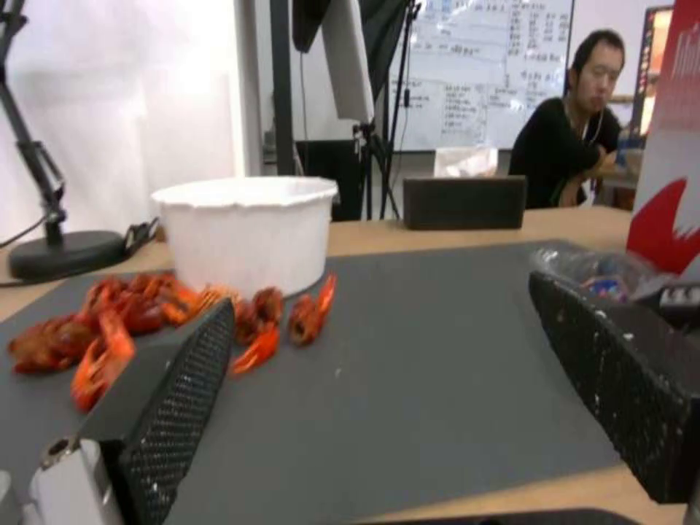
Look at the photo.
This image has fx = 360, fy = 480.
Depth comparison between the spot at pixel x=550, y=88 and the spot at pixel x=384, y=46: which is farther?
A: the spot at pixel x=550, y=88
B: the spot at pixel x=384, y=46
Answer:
A: the spot at pixel x=550, y=88
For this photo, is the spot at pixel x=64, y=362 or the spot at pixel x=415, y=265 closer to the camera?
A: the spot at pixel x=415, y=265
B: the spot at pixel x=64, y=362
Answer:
B: the spot at pixel x=64, y=362
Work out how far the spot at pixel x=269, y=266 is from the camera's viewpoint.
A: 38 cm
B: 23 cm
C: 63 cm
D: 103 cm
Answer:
A: 38 cm
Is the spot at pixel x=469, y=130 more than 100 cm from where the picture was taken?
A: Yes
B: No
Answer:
A: Yes
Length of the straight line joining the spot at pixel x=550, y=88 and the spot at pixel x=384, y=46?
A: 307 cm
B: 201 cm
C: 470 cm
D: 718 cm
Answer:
B: 201 cm
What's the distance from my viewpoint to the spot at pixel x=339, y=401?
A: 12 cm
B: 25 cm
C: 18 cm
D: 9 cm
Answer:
B: 25 cm
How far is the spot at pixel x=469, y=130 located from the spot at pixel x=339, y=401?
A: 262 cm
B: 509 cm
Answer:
A: 262 cm
